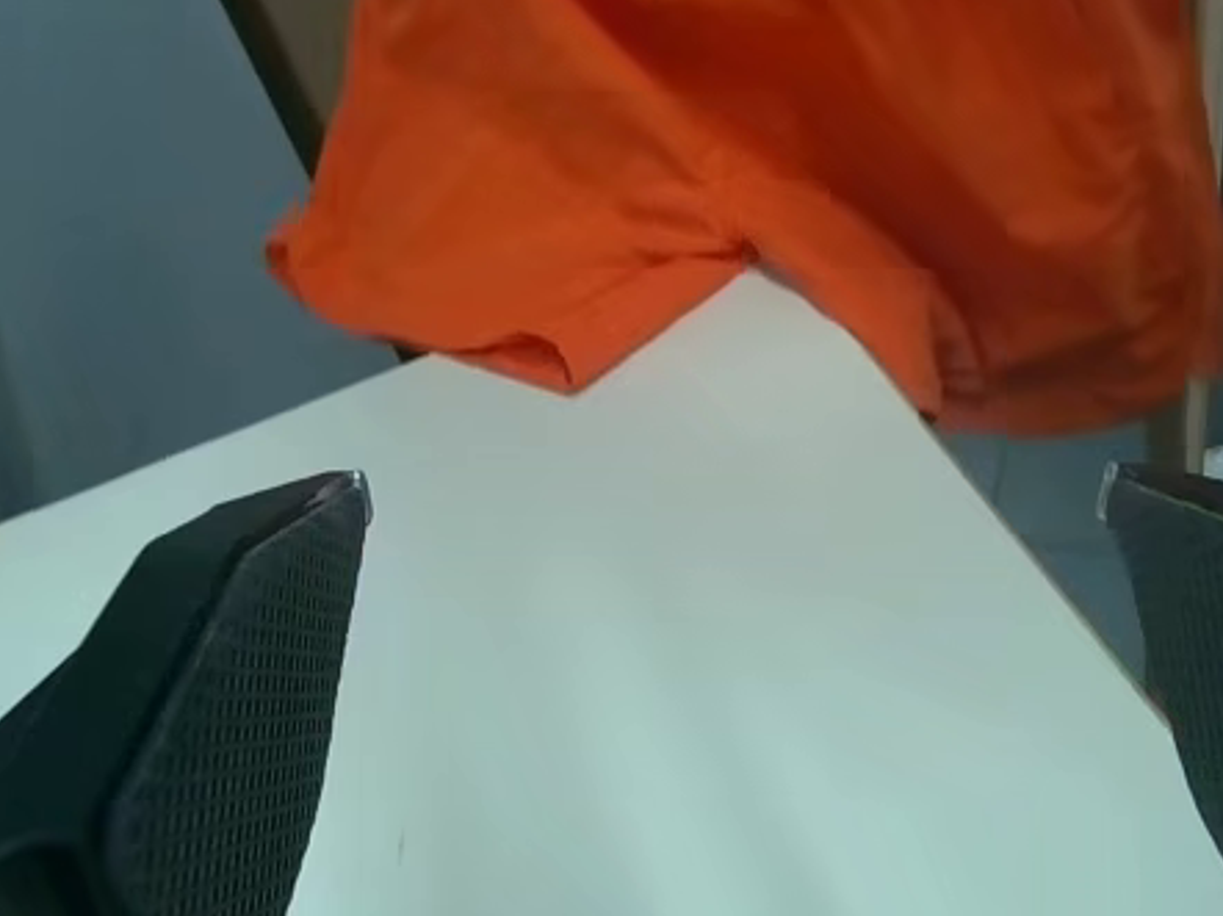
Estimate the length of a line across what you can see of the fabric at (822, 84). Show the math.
Actual size ≈ 37.8 cm
Edges: (347, 84), (1196, 84)
Size in pixels = 1196 − 347 = 849 px
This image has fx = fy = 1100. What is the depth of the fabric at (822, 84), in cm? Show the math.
Distance from the camera = focal length × actual size ÷ size in pixels = 1100 × 37.8 ÷ 849 = 49.0 cm
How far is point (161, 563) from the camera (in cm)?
7.9
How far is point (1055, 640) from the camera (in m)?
0.298
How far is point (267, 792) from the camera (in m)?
0.078
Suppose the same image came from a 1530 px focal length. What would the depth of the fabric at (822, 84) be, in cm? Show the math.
Distance from the camera = focal length × actual size ÷ size in pixels = 1530 × 37.8 ÷ 849 = 68.1 cm
